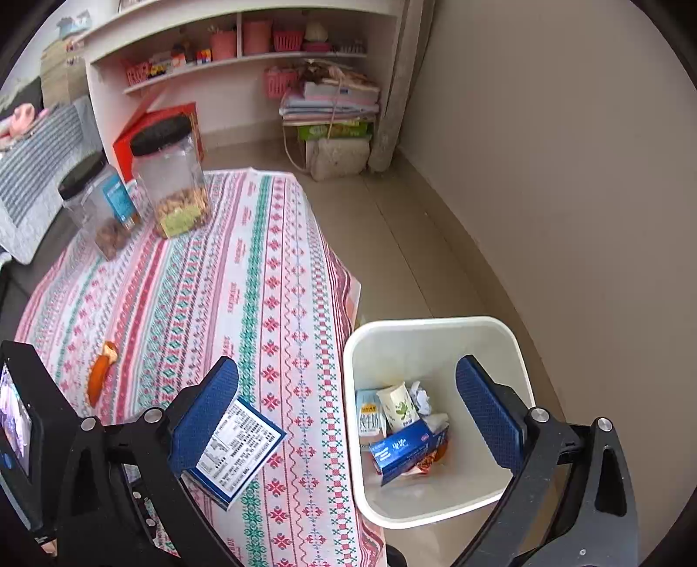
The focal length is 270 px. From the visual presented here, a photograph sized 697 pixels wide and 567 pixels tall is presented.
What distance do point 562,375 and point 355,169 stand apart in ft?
2.975

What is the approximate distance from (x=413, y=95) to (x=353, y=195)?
45.4 centimetres

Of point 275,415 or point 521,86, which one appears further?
point 521,86

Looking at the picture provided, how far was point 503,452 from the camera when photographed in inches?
2.39

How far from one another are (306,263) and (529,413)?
0.310 meters

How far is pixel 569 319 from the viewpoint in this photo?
397 millimetres

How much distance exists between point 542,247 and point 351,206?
0.581m

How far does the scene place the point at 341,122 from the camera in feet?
2.513

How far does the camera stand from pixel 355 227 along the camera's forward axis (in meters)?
0.785

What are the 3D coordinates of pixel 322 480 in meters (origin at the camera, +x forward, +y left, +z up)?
(0.192, 0.024, -0.174)

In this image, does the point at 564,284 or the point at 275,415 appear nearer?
the point at 275,415

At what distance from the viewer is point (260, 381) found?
246mm

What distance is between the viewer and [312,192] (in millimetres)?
871

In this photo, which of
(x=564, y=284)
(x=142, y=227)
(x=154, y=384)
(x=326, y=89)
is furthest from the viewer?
(x=326, y=89)

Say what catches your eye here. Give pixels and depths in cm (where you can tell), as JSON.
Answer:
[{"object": "woven tablecloth", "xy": [243, 279], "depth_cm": 31.6}, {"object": "paper cup", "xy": [398, 408], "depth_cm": 38.8}, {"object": "shorter jar", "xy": [98, 204]}, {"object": "plain beige wall", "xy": [566, 174], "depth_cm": 35.4}, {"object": "milk carton", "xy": [370, 415], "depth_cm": 41.2}, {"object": "taller jar", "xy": [172, 174], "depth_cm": 28.2}]

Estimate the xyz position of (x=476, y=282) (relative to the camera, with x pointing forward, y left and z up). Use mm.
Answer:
(677, -351, 7)

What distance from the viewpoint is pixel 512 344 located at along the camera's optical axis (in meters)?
0.294

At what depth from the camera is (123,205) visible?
11.88 inches
